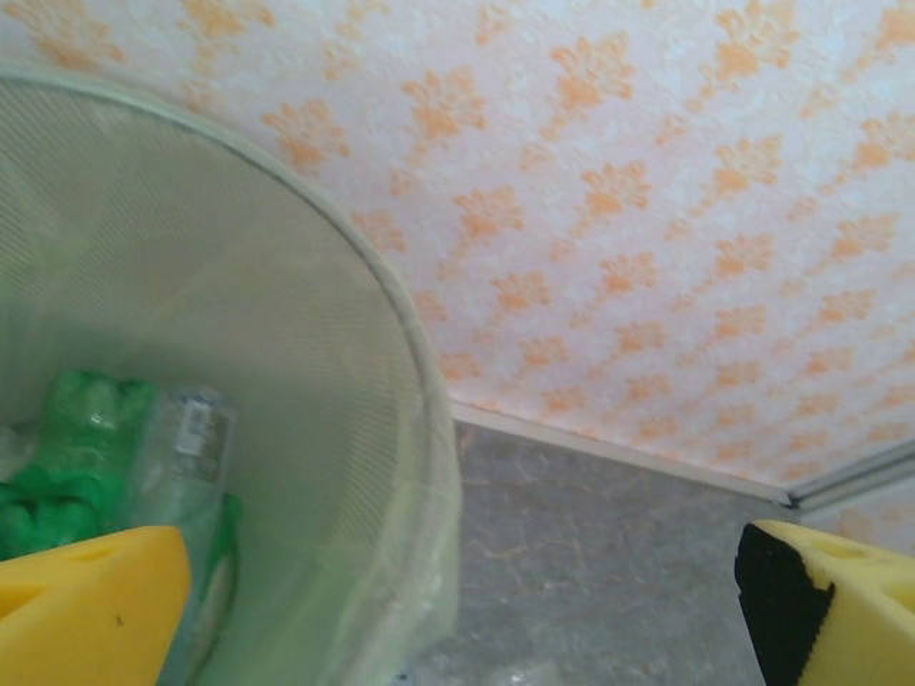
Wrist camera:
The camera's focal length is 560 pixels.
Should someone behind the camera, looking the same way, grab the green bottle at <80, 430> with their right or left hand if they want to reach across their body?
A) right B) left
A
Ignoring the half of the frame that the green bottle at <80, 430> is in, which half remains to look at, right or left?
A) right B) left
A
